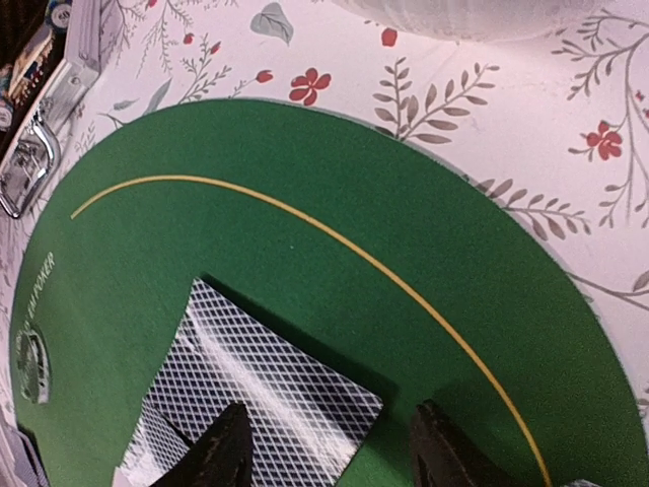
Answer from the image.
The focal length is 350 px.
Between the flat card at pixel (264, 407) and the spot at pixel (289, 105), the distance is 113 mm.
The distance from the camera to the flat card at pixel (264, 407) is 113 mm.
Measured from the camera, the spot at pixel (282, 385) is 112 mm away.
The z-distance from the camera to the spot at pixel (582, 353) is 79 mm.
The range from the camera to the spot at pixel (360, 388) is 101 mm.
The distance from the camera to the spot at pixel (289, 105) is 126 mm.
